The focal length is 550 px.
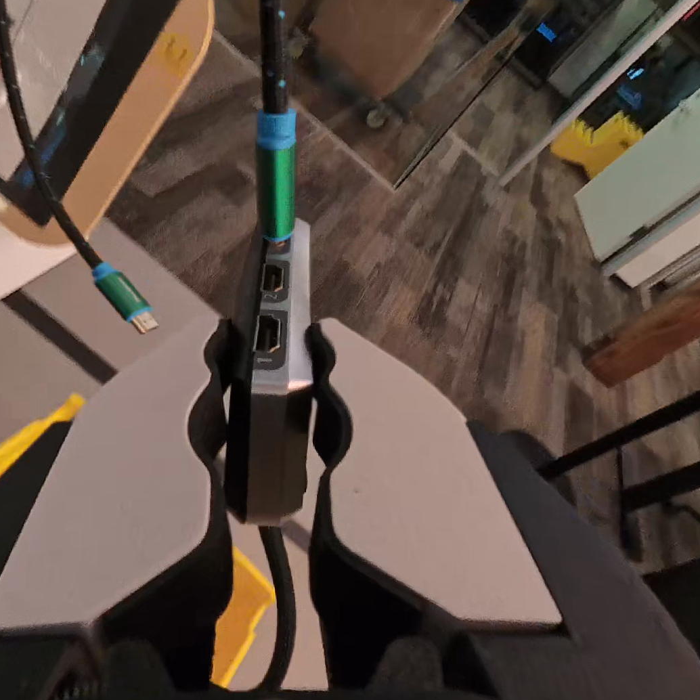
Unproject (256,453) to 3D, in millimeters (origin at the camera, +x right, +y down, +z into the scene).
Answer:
(-21, 22, 113)

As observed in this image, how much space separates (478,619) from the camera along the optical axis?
0.066 m

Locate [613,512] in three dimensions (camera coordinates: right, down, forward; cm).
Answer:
(102.1, 65.4, 234.1)

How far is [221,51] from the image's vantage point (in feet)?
8.541

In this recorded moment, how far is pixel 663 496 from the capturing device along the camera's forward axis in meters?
2.291

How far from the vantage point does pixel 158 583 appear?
65 millimetres

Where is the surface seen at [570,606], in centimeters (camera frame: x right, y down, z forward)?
(2.5, 3.1, 6.9)

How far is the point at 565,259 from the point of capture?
375.1cm

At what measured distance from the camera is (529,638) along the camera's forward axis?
6.5 centimetres

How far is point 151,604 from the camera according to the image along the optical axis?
0.064 m

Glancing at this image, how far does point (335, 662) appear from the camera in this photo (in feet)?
1.617

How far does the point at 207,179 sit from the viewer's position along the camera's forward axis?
6.478 ft
